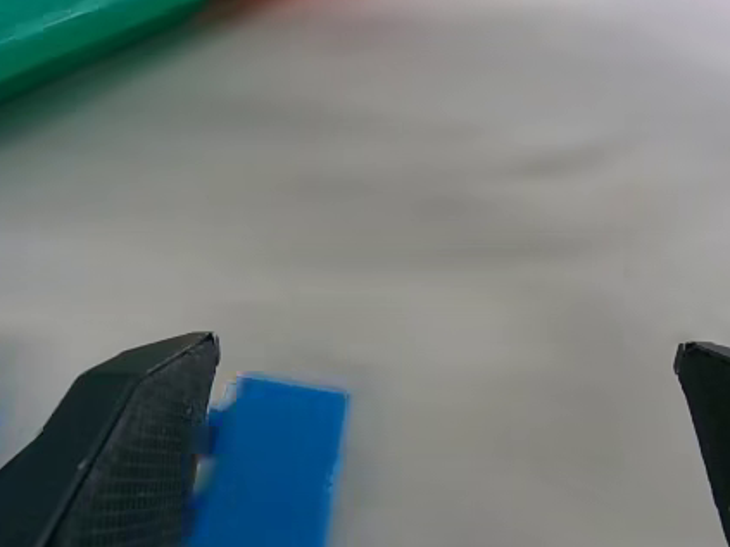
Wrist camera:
A string stretched from pixel column 283, row 508 to pixel column 339, row 396 would measure 2.2 cm.
Between pixel column 349, row 537 and pixel column 133, row 537, the more distant from the lens is pixel column 349, row 537.
As for pixel column 62, row 6 and pixel column 283, row 508, the farther away is pixel column 62, row 6.
The photo places pixel column 339, row 396 at a depth of 11.6 cm.
